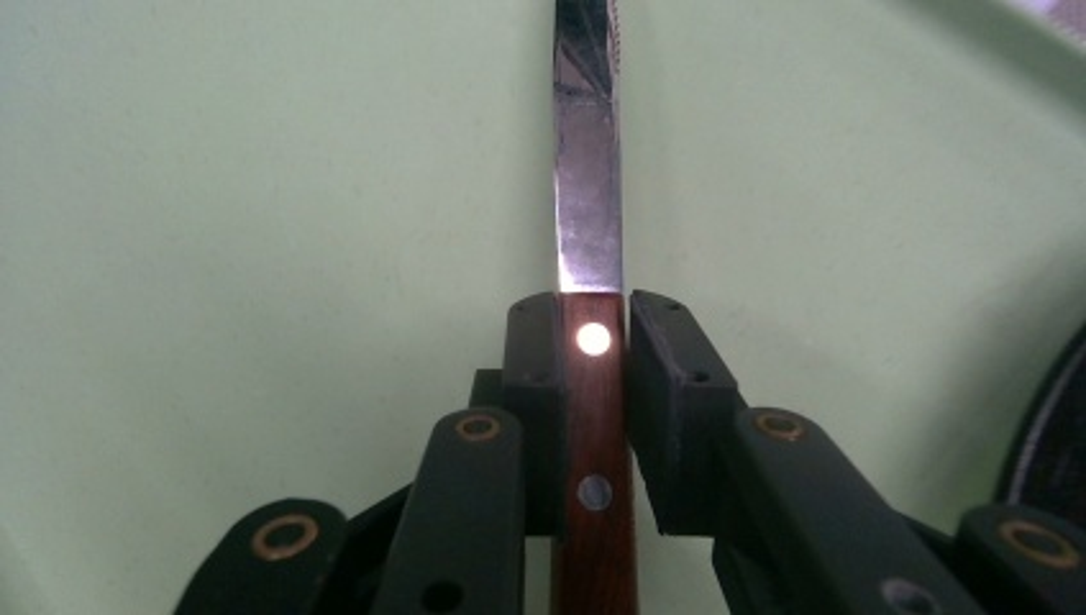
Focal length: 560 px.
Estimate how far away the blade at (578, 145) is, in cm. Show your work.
Actual span ≈ 1.1 cm
Opposite edges: (556, 146), (617, 145)
Span in pixels = √((617 − 556)² + (146 − 145)²) = 61 px
Depth = focal length × actual span / span in pixels = 560 × 1.1 / 61 = 10.1 cm
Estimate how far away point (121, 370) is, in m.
0.14
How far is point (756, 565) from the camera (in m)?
0.06
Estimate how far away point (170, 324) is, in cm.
14.1
